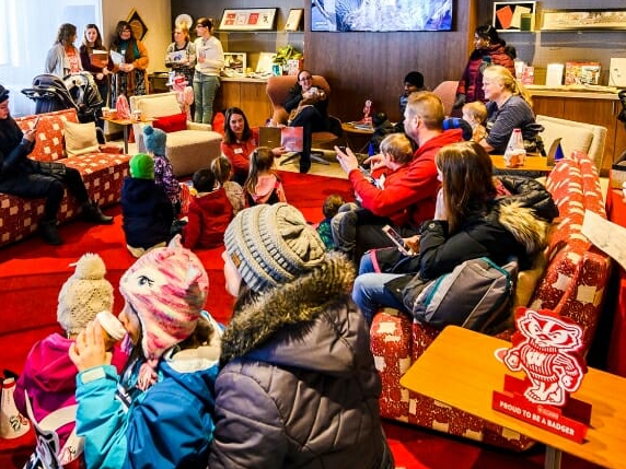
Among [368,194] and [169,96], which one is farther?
[169,96]

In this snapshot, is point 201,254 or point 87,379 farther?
point 201,254

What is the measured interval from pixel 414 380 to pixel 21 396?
4.12ft

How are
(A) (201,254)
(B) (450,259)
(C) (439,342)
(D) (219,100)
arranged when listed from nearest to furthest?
(C) (439,342)
(B) (450,259)
(A) (201,254)
(D) (219,100)

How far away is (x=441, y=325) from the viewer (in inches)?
88.5

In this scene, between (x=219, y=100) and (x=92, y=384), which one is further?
(x=219, y=100)

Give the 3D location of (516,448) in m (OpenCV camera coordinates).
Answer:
(0.77, 0.81, 2.40)

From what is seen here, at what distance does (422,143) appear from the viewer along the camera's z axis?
344cm

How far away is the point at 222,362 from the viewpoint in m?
1.34

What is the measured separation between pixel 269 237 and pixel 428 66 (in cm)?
690

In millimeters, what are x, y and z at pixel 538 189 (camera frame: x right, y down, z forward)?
(940, -187, 2596)

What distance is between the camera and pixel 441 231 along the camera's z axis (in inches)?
96.1

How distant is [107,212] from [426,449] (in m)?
4.04

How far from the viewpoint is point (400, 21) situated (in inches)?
310

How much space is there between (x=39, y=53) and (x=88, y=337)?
834 cm

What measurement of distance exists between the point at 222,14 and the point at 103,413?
946 cm

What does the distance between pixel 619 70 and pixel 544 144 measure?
3053 millimetres

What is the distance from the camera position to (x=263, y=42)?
972 cm

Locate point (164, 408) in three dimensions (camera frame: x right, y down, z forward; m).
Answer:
(-0.30, 0.35, 1.33)

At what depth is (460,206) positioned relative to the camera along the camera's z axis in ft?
7.80

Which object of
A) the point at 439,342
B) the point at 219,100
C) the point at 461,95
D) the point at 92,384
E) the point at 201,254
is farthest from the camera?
the point at 219,100

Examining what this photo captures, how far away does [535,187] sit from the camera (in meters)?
2.63

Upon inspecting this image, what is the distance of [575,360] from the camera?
1.49 meters
